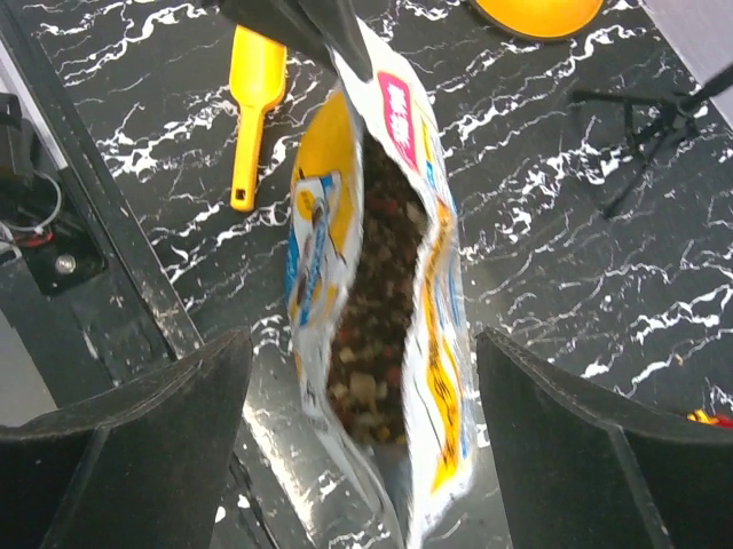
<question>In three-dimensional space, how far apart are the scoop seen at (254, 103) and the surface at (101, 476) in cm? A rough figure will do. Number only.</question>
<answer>48</answer>
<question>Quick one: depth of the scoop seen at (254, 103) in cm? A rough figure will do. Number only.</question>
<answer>48</answer>
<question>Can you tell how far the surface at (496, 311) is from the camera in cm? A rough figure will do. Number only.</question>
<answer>51</answer>
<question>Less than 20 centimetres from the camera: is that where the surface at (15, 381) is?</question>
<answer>no</answer>
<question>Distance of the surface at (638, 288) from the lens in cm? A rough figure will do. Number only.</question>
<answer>53</answer>
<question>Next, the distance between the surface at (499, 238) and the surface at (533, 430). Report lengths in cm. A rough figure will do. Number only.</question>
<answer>45</answer>
